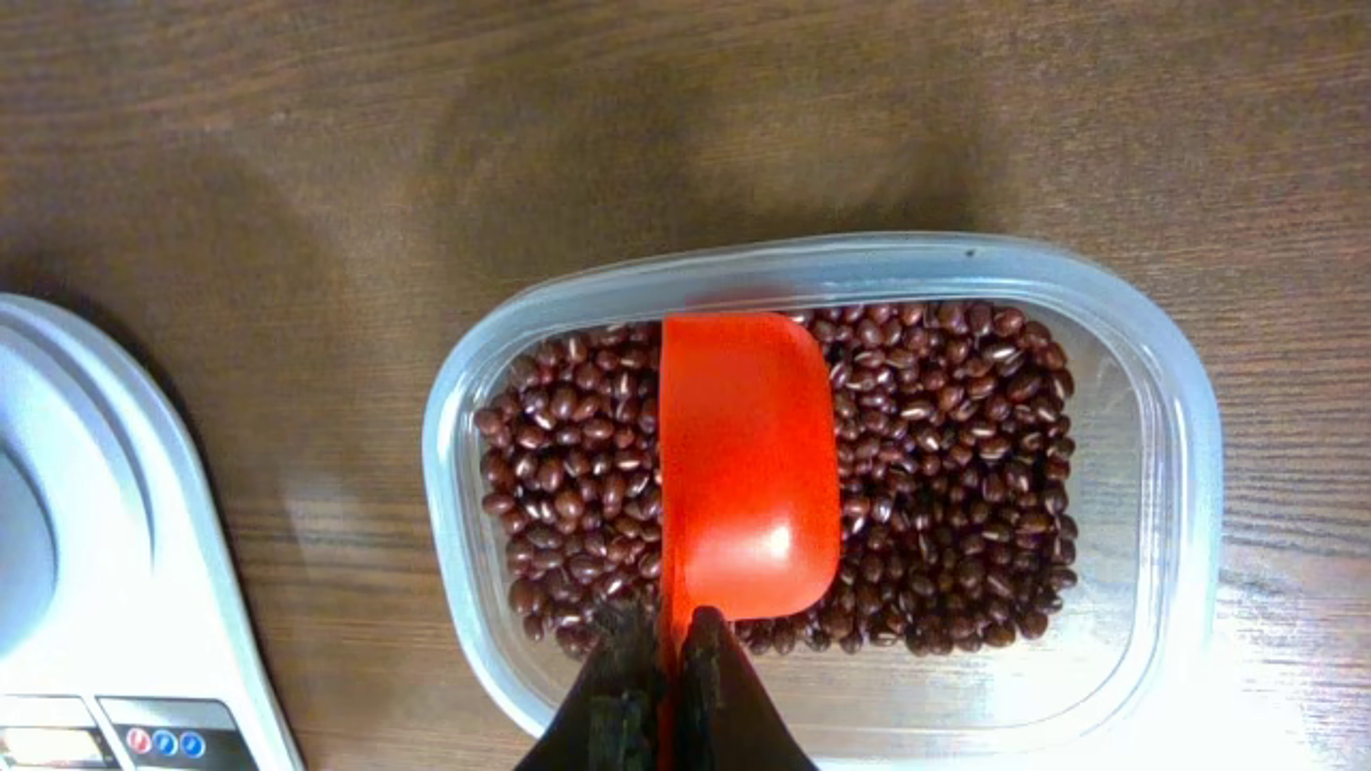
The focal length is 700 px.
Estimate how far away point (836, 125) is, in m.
0.193
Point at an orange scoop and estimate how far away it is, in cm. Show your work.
Position in the image: (744, 399)
Edge pixels: (747, 313), (751, 617)
Span in the image = √((751 − 747)² + (617 − 313)²) = 304 px
True span ≈ 5.2 cm
Distance from the camera = focal length × true span ÷ span in the image = 700 × 5.2 ÷ 304 = 12.0 cm
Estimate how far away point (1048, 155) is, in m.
0.183
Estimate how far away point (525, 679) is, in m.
0.172
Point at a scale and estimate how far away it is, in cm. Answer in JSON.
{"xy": [136, 688], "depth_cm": 27.5}
